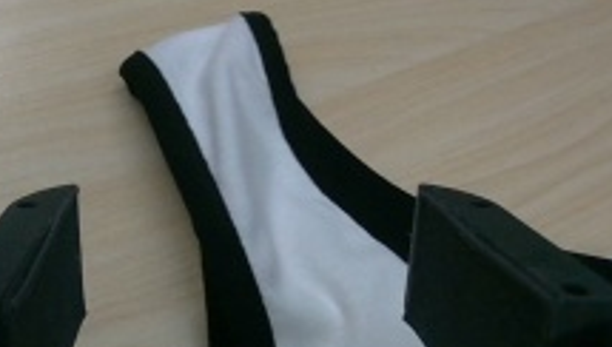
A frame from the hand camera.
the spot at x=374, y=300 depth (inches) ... 6.2
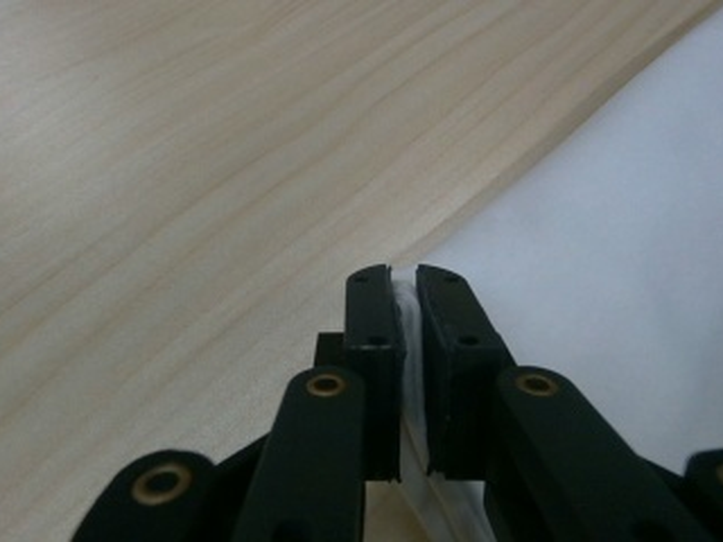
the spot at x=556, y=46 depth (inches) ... 7.0
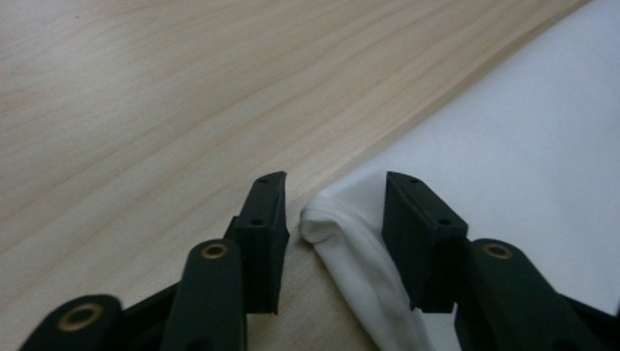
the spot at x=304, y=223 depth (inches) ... 3.5
